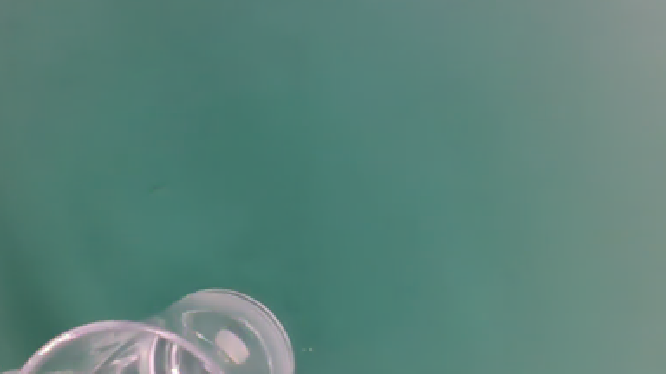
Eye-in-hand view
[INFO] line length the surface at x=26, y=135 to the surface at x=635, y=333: 13.1 in
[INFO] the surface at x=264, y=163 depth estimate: 15.6 in
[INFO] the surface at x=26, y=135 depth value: 14.7 in
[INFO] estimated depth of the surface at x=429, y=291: 16.2 in
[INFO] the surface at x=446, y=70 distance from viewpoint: 16.2 in
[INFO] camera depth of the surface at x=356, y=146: 15.9 in
